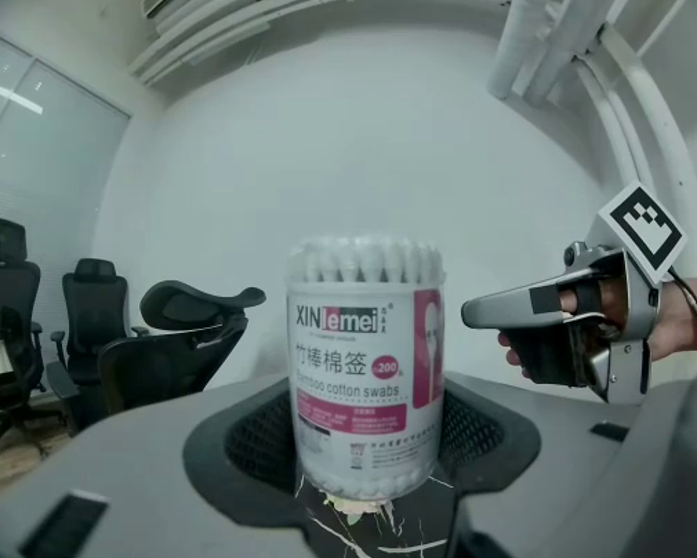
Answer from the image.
Question: Calculate the distance from the spot at (173, 286) to the cotton swab container @ (365, 363). Measure in inches. Number only.
Answer: 19.1

Question: How long would a straight line from the spot at (534, 127) to the spot at (370, 97) be? Measure in inches. Number only.
Answer: 34.0

Question: What distance is the cotton swab container @ (365, 363) from the camera at? Measure in inches. Number only.
Answer: 2.7

Question: How far is the spot at (285, 351) from me, looking through this camera? Measure in inches. Number only.
Answer: 35.0

Question: Looking at this photo, what's the depth of the spot at (242, 285)? Measure in inches. Number only.
Answer: 38.0

Question: Find the depth of the spot at (173, 286). Measure in inches. Number only.
Answer: 14.7

Question: Tell me the distance from the viewpoint to the spot at (280, 241). Measure in inches. Number only.
Answer: 36.5

